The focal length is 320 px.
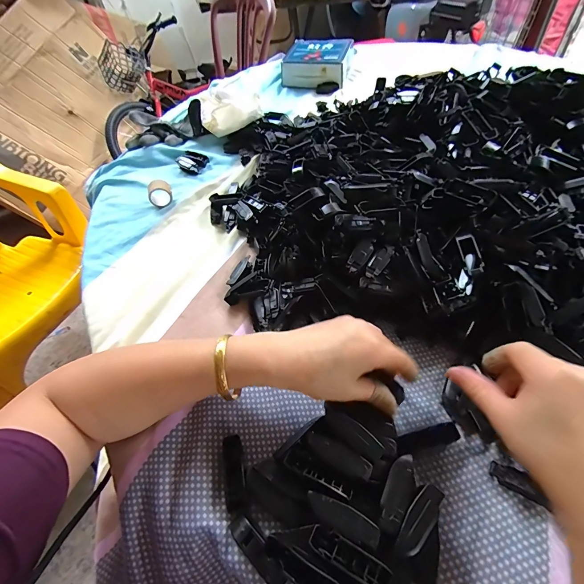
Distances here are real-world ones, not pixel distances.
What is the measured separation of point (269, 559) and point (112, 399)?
169mm

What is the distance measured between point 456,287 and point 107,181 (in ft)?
1.876

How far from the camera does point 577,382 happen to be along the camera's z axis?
205 millimetres

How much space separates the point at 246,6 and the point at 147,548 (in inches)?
70.47

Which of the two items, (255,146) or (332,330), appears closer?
(332,330)

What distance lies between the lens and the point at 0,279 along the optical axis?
43.55 inches

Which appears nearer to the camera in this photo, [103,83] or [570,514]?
[570,514]

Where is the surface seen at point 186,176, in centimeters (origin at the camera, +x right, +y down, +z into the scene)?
(-18.4, -20.0, 55.9)

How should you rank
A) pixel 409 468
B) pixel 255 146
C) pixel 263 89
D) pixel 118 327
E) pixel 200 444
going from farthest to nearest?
pixel 263 89 → pixel 255 146 → pixel 118 327 → pixel 200 444 → pixel 409 468

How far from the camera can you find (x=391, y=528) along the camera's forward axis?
225 mm

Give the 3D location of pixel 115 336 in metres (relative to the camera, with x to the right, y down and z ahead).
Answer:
(-0.200, 0.051, 0.366)

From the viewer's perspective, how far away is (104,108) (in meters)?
1.811

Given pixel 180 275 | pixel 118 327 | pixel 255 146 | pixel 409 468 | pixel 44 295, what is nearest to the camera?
pixel 409 468

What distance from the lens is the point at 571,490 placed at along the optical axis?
0.183m

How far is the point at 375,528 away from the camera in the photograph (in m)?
0.227

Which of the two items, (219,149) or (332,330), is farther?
(219,149)

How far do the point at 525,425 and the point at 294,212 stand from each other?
287mm

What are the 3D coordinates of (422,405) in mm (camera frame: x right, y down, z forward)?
(124, 108, 306)

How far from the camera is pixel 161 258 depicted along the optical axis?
43.8 centimetres

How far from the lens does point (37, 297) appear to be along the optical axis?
40.14 inches

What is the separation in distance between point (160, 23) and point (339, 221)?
2290mm

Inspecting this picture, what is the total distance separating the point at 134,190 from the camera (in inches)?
20.87

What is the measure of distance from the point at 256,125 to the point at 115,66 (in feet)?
5.916
